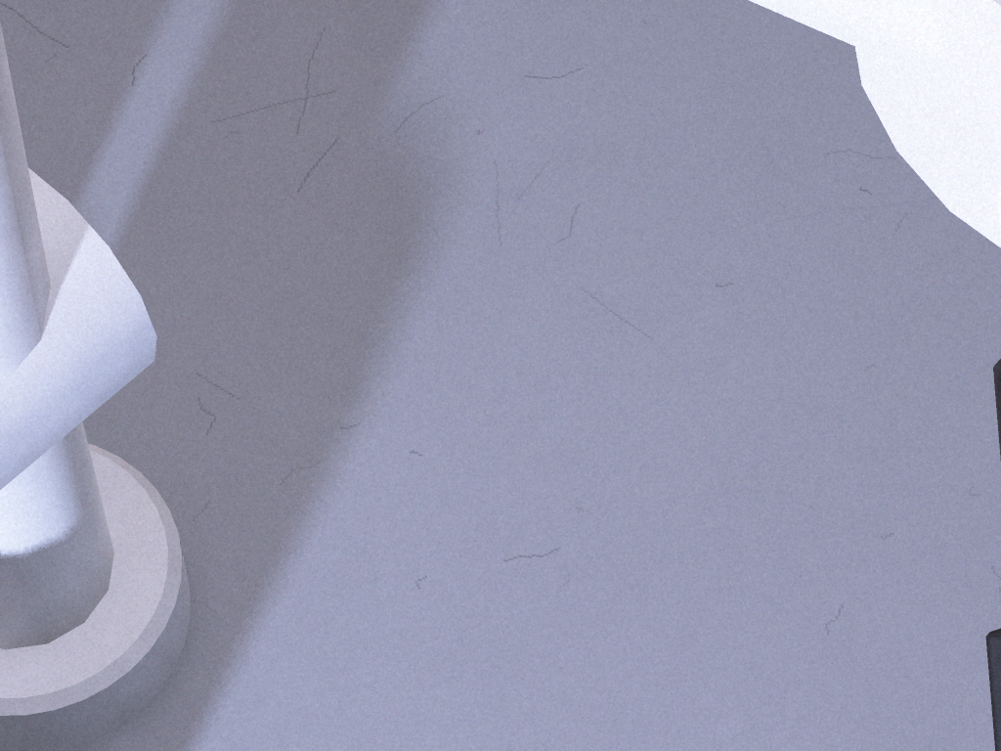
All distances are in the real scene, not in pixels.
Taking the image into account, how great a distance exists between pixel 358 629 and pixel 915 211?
24.9 centimetres

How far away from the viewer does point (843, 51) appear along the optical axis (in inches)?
51.21

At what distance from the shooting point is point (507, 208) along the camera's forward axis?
49.94 inches

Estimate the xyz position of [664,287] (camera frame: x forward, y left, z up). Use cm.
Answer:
(124.9, -5.6, 3.0)

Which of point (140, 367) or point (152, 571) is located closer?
point (140, 367)

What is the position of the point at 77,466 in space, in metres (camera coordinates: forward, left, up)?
(1.088, 0.126, -0.027)

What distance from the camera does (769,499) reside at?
120.3 centimetres

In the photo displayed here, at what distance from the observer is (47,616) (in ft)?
3.706

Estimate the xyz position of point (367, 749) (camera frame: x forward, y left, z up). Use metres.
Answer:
(1.158, 0.042, -0.119)

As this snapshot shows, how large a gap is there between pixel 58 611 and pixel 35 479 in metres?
0.076

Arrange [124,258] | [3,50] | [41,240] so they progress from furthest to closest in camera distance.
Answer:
[124,258]
[41,240]
[3,50]

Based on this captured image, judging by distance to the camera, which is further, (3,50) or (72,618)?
(72,618)

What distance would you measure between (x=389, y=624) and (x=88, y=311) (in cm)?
19.9

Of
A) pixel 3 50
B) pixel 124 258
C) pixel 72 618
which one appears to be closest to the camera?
pixel 3 50

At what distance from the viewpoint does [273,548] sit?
119.9cm

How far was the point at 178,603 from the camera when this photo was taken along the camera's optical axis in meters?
1.158

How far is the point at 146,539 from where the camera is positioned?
3.810 feet

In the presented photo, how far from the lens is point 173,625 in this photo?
1157 millimetres

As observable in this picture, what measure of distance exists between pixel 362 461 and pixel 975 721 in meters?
0.220

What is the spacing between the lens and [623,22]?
4.300 ft

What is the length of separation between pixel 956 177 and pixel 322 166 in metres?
0.529

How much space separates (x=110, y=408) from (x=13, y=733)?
13.4 centimetres

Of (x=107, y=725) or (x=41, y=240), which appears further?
(x=107, y=725)
